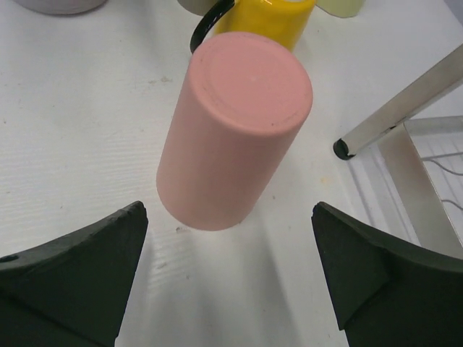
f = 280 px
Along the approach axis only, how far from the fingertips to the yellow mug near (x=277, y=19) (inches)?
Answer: 6.8 inches forward.
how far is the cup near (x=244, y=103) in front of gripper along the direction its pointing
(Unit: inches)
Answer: Around 0.8 inches forward.
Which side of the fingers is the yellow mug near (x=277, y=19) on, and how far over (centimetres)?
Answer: Around 3.9 centimetres to the right.
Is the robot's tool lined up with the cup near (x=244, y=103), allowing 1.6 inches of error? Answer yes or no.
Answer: no
